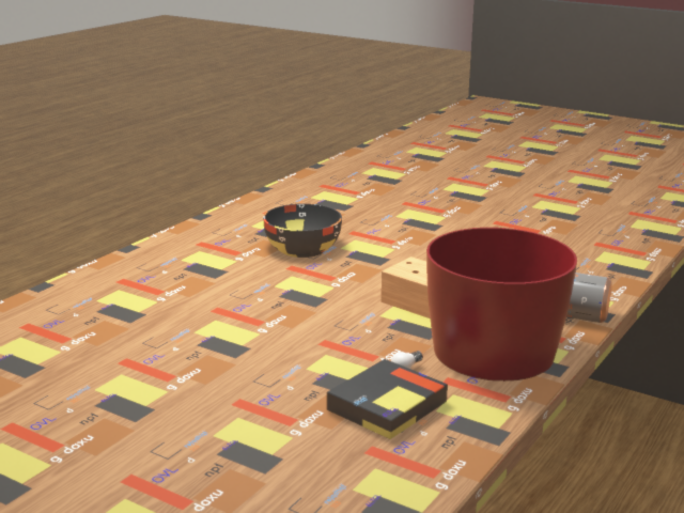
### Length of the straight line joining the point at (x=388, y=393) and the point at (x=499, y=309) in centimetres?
13.8 cm

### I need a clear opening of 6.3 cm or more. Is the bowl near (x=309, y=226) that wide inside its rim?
yes

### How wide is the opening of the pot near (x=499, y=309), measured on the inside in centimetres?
15.0 cm

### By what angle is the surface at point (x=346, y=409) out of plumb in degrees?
0 degrees

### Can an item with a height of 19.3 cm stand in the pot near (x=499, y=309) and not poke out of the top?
no

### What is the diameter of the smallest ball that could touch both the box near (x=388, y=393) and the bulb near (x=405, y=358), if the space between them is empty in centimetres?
0.7 cm

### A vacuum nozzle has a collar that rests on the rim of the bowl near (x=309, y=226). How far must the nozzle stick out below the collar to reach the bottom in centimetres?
4.2 cm

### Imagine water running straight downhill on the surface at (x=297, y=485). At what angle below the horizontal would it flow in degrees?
0 degrees

